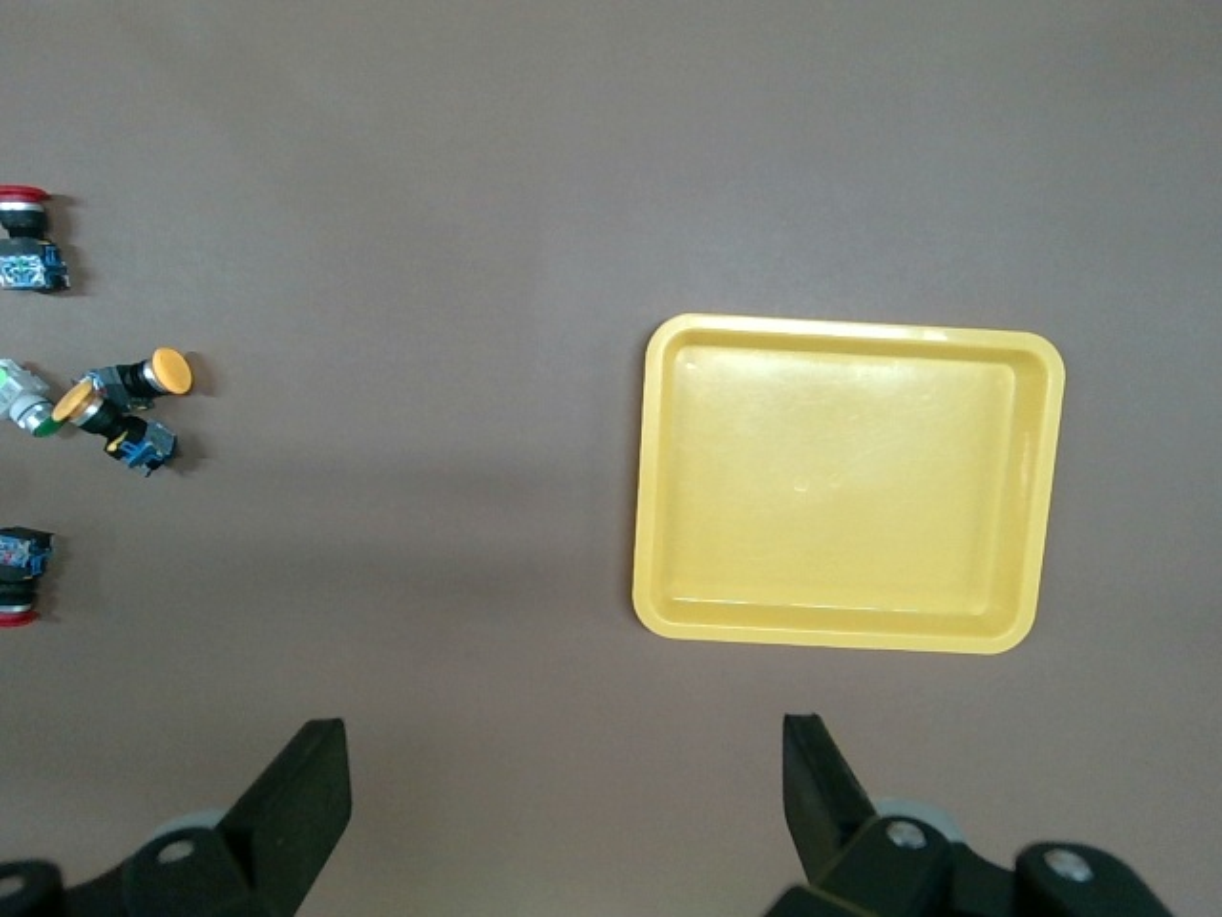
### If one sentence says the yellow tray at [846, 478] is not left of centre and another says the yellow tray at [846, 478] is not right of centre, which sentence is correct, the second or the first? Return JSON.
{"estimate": "the first"}

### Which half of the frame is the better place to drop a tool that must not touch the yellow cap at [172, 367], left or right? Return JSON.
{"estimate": "right"}

